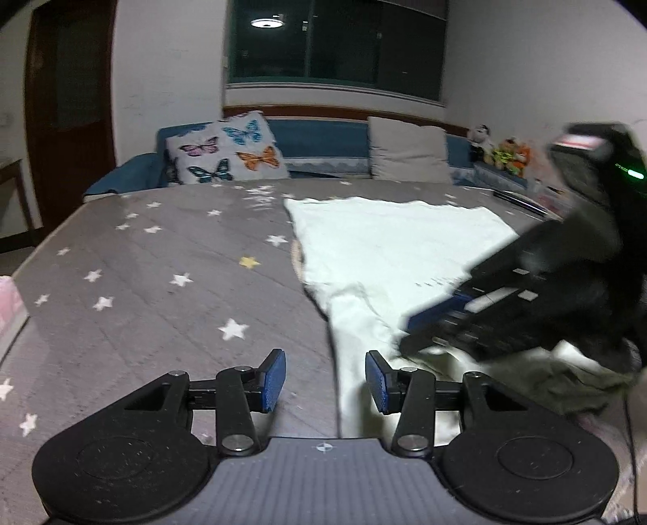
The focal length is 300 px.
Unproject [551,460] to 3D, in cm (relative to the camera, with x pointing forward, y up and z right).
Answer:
(3.9, -3.5, 4.4)

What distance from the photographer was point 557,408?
0.173m

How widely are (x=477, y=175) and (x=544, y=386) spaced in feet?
7.490

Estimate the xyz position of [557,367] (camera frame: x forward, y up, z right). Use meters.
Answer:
(0.199, -0.074, 0.203)

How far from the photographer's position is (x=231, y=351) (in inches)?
8.54

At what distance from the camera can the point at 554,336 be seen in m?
0.113

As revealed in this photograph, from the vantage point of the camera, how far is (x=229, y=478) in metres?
0.045

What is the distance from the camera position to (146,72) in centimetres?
132.6

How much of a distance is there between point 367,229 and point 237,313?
0.752ft

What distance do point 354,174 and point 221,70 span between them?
1159 mm

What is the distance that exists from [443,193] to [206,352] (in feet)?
1.992

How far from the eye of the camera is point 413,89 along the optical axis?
8.004 ft

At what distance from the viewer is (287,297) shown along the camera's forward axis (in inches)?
10.93

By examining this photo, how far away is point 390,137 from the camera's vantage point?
1.775m

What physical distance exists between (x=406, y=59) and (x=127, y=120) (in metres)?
2.497

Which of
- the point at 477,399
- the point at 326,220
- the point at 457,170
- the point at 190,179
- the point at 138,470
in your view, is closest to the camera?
the point at 138,470

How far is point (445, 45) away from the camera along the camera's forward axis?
2.181m

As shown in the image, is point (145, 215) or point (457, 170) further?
point (457, 170)

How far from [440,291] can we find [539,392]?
5.99 inches

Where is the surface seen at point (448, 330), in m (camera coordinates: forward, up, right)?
(0.176, -0.030, 0.076)

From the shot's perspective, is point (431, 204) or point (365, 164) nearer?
point (431, 204)

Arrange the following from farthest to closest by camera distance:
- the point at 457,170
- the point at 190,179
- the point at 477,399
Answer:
the point at 457,170, the point at 190,179, the point at 477,399

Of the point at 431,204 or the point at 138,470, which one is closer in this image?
the point at 138,470
